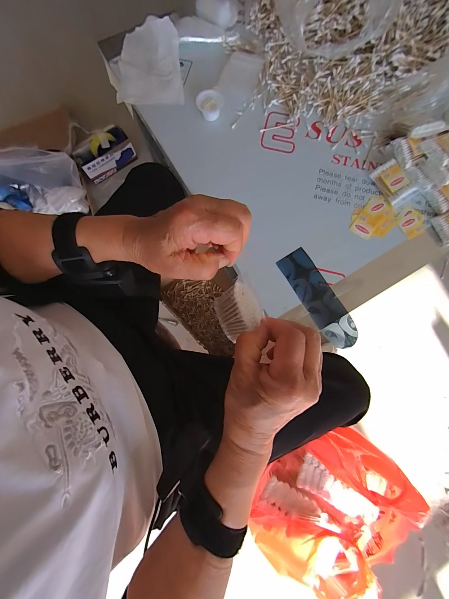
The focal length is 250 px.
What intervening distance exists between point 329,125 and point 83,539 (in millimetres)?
674

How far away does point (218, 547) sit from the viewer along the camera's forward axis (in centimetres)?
19.8

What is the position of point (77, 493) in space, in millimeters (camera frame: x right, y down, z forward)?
(-82, 108, 138)

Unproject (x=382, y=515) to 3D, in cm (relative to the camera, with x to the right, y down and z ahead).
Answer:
(39.6, 54.2, 62.3)

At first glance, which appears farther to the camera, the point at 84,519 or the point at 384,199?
the point at 384,199

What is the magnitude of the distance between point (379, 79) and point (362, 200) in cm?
24.8

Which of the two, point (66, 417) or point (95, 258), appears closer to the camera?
point (66, 417)

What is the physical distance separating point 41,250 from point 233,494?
0.275m

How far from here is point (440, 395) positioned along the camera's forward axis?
0.846m

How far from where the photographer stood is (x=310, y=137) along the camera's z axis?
0.506m

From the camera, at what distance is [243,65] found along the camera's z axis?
1.726 ft

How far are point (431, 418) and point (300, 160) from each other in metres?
0.934

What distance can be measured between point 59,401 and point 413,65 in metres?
0.789

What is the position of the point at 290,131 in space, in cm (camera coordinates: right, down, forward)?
(13.5, -34.3, 50.7)

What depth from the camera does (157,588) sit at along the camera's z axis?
0.197 meters

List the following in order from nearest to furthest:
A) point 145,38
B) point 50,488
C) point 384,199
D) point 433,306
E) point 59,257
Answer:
point 50,488 < point 59,257 < point 384,199 < point 145,38 < point 433,306

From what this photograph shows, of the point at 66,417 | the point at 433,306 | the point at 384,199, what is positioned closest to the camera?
the point at 66,417

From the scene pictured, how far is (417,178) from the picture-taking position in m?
0.468

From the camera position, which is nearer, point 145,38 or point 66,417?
point 66,417

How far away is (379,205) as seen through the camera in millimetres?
475

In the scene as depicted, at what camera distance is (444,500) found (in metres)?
0.781

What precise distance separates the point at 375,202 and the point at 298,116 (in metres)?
0.235

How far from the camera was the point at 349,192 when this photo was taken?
484 millimetres
